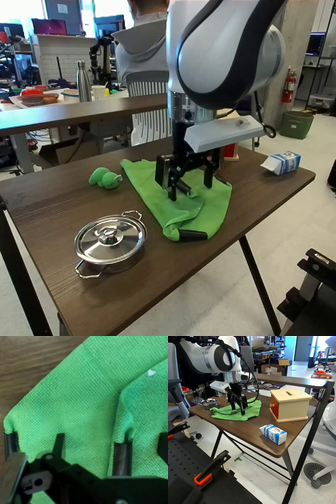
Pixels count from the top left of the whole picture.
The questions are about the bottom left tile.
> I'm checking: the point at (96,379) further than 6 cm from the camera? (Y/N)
Y
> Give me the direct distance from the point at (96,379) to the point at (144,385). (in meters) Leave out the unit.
0.040
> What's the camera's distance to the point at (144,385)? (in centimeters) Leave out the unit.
14.5
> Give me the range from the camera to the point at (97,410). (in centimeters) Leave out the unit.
15.5
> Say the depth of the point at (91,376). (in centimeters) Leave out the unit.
14.8
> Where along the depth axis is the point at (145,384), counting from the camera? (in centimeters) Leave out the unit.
14.5
